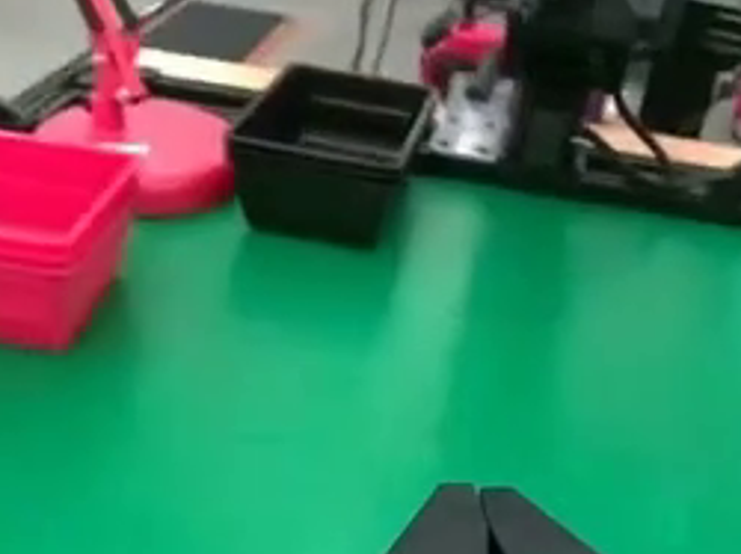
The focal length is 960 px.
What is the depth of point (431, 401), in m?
0.49
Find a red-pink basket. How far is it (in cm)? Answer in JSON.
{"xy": [10, 259], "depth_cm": 45.1}
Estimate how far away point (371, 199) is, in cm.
58.4
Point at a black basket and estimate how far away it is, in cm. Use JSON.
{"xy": [339, 164], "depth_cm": 57.0}
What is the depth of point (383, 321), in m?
0.55
